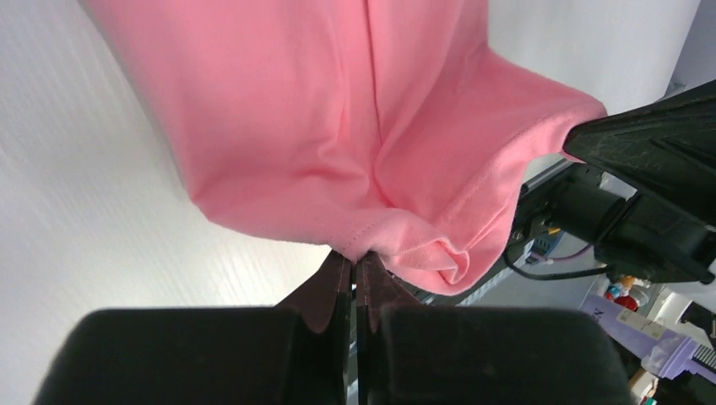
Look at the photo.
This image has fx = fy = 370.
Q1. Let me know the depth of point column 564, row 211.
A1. 41.8 centimeters

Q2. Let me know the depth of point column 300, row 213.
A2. 15.8 centimeters

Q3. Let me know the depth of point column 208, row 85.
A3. 17.0 centimeters

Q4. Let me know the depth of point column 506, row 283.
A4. 47.3 centimeters

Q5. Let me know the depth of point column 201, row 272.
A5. 21.5 centimeters

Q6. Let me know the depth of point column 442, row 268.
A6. 16.3 centimeters

